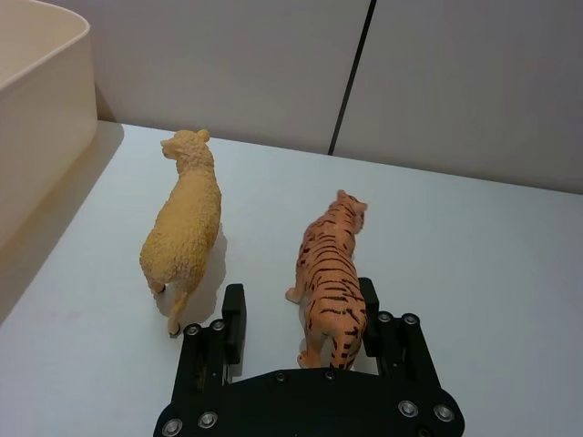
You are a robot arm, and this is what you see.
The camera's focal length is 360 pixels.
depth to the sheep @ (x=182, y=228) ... 5.8 in.
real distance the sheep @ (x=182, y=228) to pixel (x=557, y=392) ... 8.2 in.
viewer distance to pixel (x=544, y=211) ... 12.6 in.
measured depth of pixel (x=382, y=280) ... 8.8 in.
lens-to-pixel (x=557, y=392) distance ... 7.4 in.
